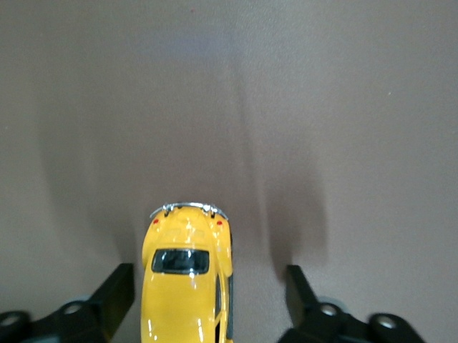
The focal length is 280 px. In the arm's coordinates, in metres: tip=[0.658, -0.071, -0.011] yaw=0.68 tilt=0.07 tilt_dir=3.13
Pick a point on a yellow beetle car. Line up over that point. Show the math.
Yellow beetle car: pixel (187, 251)
Where the gripper would land: (212, 273)
Offset right in the picture ≈ -0.006 m
Offset up in the picture ≈ 0.028 m
Picture right, in the arm's axes = (cos(yaw), sin(yaw)) = (cos(0.68), sin(0.68)) = (0.778, 0.629)
Picture up, in the arm's axes = (-sin(yaw), cos(yaw)) = (-0.629, 0.778)
Move = offset right × picture right + offset up × picture up = -0.006 × (0.778, 0.629) + 0.028 × (-0.629, 0.778) = (-0.022, 0.018) m
New position = tip + move = (0.658, -0.071) + (-0.022, 0.018) = (0.636, -0.053) m
Distance to move = √((-0.022)² + 0.018²) = 0.028 m
Lined up already (within 0.02 m)? 0.028 ≥ 0.02, so no
